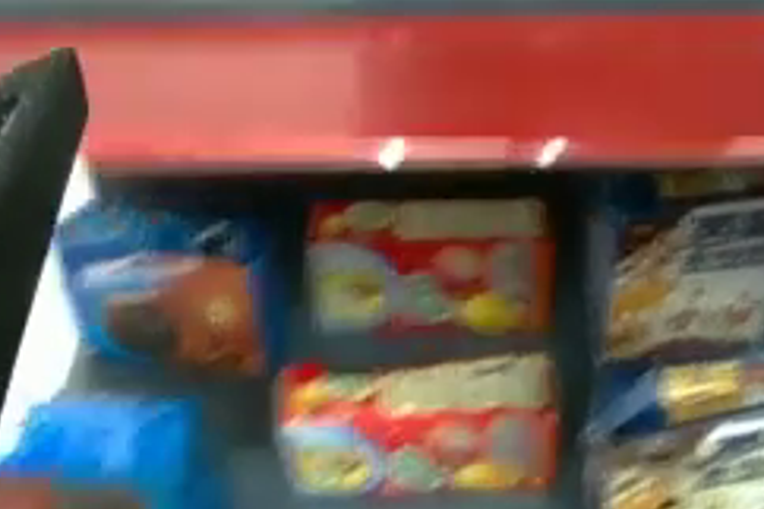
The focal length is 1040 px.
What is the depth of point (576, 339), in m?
0.655
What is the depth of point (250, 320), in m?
0.631
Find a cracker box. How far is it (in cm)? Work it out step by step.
Pixel: (443, 425)
Endpoints: (279, 433), (556, 421)
Apparent size = √((556 − 279)² + (433 − 421)²) = 277 px
True size ≈ 14.8 cm
Depth = focal length × true size ÷ apparent size = 1040 × 14.8 ÷ 277 = 55.6 cm
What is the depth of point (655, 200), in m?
0.552
